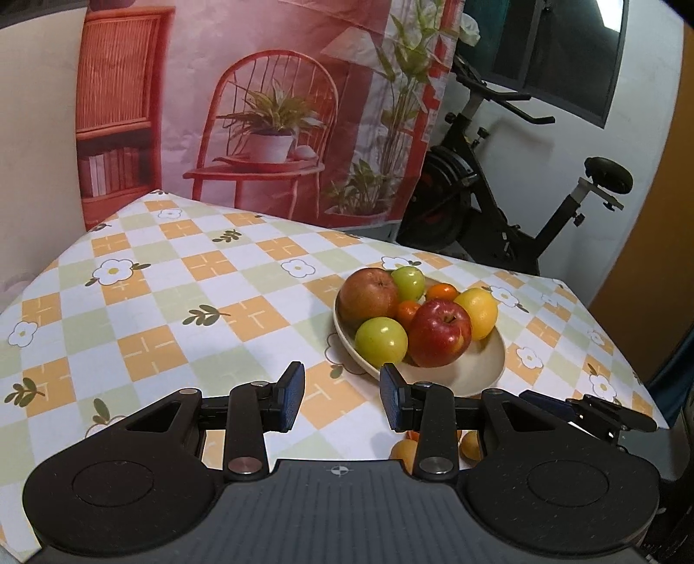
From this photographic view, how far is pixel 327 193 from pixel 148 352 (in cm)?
92.9

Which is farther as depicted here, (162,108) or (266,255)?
(162,108)

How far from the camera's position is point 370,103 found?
94.9cm

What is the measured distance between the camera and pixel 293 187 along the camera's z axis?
0.98 meters

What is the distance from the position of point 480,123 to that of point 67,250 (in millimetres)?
1689

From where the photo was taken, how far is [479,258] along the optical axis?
1.32 m

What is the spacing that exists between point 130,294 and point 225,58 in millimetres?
637

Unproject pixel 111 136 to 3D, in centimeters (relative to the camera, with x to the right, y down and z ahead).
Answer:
(-51.5, -35.1, 53.3)

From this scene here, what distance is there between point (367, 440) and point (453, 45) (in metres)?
1.39

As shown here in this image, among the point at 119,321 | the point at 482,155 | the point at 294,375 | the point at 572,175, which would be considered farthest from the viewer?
the point at 482,155

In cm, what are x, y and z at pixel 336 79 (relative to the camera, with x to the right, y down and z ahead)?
(-0.8, -63.6, 81.9)

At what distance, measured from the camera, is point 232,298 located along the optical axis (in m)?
0.34

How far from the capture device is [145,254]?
1.191 feet

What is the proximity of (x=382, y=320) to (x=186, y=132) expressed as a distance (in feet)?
2.28

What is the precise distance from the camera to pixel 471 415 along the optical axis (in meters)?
0.10

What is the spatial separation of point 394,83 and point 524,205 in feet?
2.71

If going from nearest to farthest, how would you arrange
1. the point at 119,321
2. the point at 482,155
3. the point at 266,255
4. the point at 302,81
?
the point at 119,321, the point at 266,255, the point at 302,81, the point at 482,155

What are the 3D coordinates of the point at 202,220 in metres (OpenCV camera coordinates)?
(-0.214, -0.113, 0.467)

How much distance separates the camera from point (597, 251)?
1.09 metres

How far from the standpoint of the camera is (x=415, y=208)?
145.6 cm

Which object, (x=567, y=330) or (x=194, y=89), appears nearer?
(x=567, y=330)

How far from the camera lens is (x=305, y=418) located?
0.24 metres

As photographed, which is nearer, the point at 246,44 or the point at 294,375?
the point at 294,375
